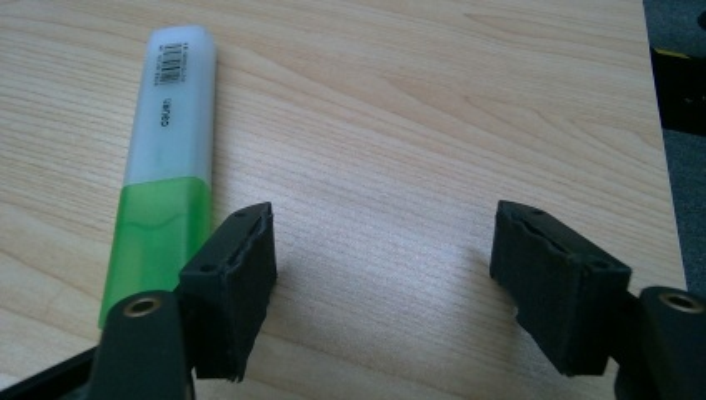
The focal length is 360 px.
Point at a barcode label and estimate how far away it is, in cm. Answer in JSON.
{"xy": [170, 74], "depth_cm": 12.8}
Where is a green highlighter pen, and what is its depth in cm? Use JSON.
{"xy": [162, 220], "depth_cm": 9.8}
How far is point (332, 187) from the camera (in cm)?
12.2
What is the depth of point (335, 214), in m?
0.117
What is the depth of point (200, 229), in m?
0.101
